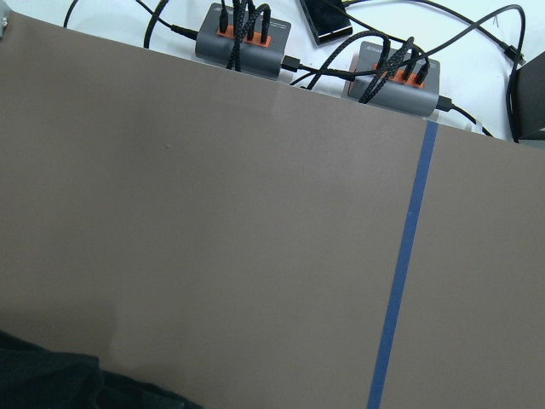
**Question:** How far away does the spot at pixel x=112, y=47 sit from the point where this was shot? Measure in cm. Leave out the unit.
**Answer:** 33.5

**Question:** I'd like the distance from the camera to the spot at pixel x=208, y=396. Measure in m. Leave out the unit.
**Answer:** 0.307

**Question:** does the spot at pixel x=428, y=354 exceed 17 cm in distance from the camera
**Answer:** yes

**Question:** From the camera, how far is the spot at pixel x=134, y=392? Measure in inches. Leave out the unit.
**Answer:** 11.5

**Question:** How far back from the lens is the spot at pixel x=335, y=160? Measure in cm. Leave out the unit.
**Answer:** 33.8

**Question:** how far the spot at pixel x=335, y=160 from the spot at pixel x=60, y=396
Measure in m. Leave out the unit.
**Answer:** 0.279

